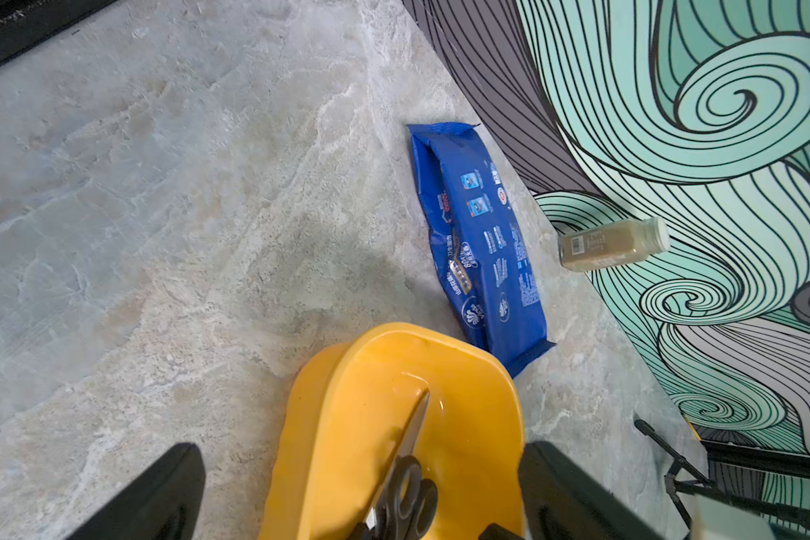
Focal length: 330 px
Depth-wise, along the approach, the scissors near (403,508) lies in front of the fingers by 6.8 centimetres.
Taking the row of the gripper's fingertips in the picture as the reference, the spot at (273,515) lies below it.
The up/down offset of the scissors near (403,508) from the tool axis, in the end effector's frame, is 14.3 centimetres down.
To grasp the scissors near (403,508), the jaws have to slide right.
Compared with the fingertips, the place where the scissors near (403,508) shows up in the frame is lower.
